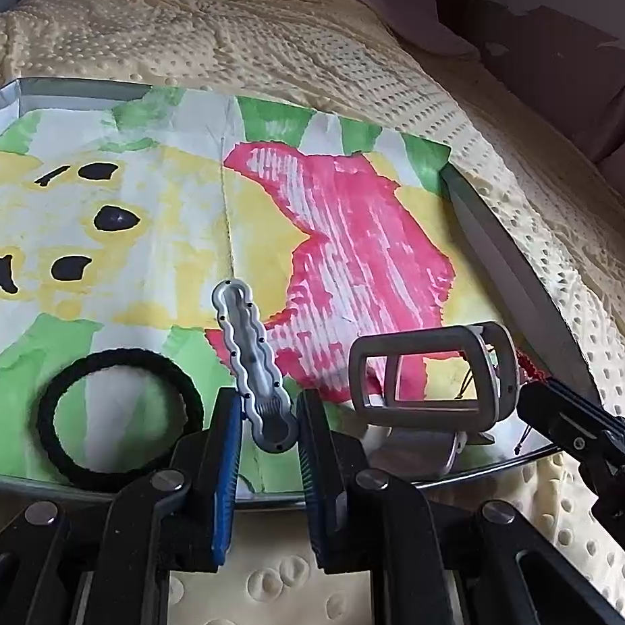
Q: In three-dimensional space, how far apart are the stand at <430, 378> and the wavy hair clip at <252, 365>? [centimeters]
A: 10.8
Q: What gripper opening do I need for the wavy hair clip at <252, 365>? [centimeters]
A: 1.3
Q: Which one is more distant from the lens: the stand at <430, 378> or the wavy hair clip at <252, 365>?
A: stand
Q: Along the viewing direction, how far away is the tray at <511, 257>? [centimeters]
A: 25.0
